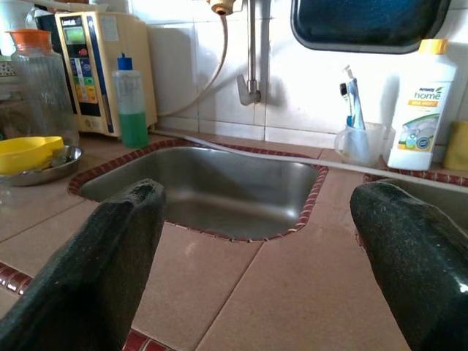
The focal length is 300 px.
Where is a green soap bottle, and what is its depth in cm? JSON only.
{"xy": [127, 78], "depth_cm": 62.0}
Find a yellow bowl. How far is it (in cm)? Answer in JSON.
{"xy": [22, 153], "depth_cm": 49.0}
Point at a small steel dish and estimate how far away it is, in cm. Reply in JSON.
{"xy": [62, 167], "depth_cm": 50.5}
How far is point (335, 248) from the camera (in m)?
0.34
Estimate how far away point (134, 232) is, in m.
0.07
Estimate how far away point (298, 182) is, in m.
0.62
